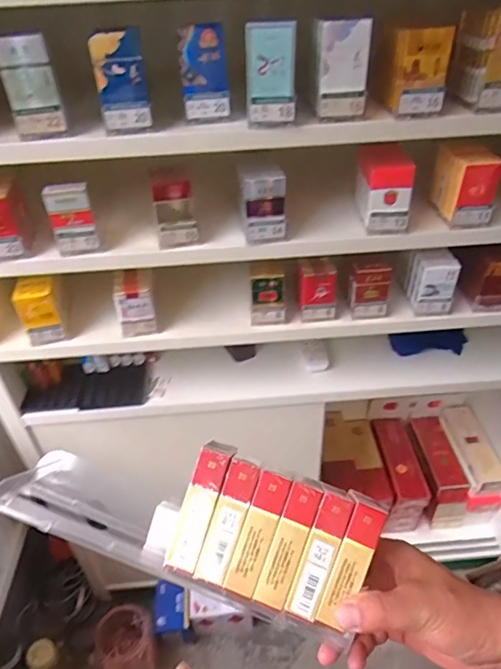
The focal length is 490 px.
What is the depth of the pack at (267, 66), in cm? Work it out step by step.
Opposite edges: (270, 21), (270, 123)
Actual span ≈ 12.1 cm
Apparent span = 123 - 21 = 102 px
Distance from the camera = focal length × actual span / apparent span = 490 × 12.1 / 102 = 58.1 cm
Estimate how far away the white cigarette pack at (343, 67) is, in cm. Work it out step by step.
Opposite edges: (343, 19), (344, 118)
Actual span ≈ 11.9 cm
Apparent span = √((344 - 343)² + (118 - 19)²) = 99 px
Distance from the camera = focal length × actual span / apparent span = 490 × 11.9 / 99 = 58.9 cm
